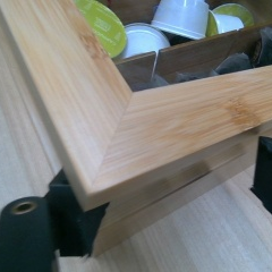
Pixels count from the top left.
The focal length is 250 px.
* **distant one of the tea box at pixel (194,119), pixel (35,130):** pixel (35,130)
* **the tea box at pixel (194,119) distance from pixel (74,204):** 4.3cm
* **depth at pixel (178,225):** 17.1cm
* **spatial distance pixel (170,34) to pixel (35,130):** 12.7cm
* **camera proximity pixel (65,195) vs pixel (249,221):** pixel (65,195)
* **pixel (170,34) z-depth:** 18.4cm
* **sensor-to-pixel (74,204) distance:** 6.8cm
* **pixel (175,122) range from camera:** 7.4cm
